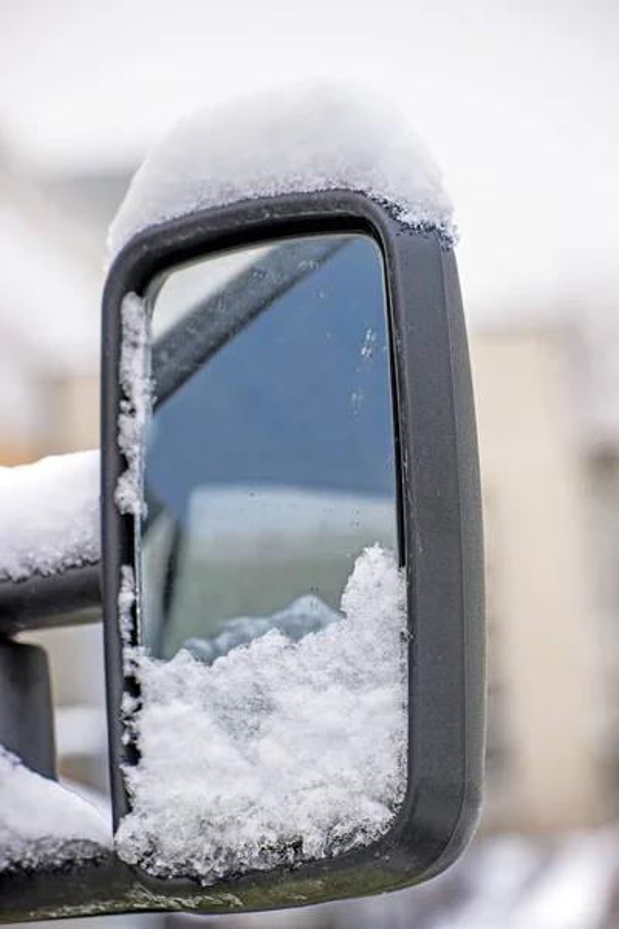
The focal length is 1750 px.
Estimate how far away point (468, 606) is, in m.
0.813
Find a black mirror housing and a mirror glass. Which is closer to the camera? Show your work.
Black mirror housing: pixel (424, 538), depth ≈ 80.9 cm
Mirror glass: pixel (266, 564), depth ≈ 91.0 cm
Depths: 80.9 < 91.0
Closer: black mirror housing
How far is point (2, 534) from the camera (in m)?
0.975
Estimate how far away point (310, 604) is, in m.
0.878
